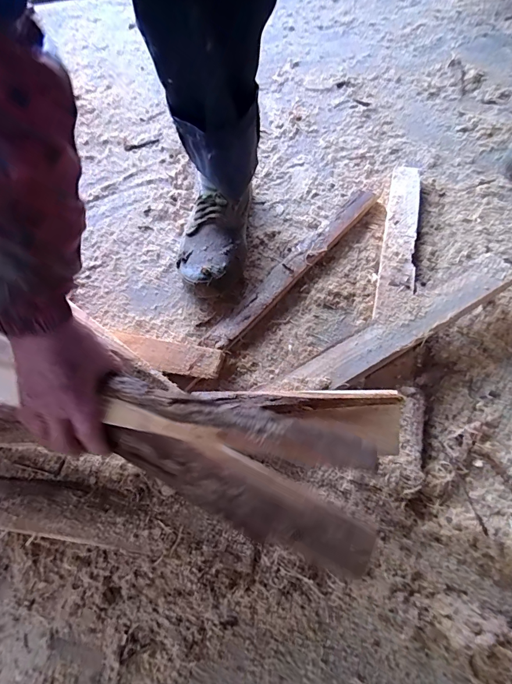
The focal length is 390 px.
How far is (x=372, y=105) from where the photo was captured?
75.5 centimetres

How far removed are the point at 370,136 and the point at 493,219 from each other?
0.276m

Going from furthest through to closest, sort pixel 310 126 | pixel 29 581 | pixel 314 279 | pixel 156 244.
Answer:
1. pixel 310 126
2. pixel 156 244
3. pixel 314 279
4. pixel 29 581

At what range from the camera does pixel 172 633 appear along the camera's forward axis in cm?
35.7

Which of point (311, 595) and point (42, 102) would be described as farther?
point (311, 595)

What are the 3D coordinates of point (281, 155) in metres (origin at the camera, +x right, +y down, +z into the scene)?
(0.047, -0.342, 0.707)

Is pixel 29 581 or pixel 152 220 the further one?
pixel 152 220

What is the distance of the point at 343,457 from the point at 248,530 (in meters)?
0.111

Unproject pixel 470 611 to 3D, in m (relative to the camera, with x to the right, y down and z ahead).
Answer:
(0.192, 0.241, 0.346)

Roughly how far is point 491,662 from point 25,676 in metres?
0.420

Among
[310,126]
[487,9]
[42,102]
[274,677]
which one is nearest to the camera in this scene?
[42,102]

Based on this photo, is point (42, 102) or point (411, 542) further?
point (411, 542)

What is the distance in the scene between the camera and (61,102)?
11.69 inches

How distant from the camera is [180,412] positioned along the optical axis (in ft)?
1.196

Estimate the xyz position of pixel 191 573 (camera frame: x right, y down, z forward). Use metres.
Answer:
(-0.062, 0.222, 0.370)

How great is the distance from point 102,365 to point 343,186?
48.8 cm

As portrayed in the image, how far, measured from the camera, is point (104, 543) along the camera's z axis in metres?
0.394

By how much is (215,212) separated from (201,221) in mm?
26

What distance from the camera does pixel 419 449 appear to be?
1.345ft

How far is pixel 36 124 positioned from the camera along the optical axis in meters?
0.281

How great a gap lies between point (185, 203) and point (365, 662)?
2.105 feet

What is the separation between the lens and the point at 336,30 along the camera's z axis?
0.912 metres

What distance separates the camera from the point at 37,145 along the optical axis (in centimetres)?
28.7
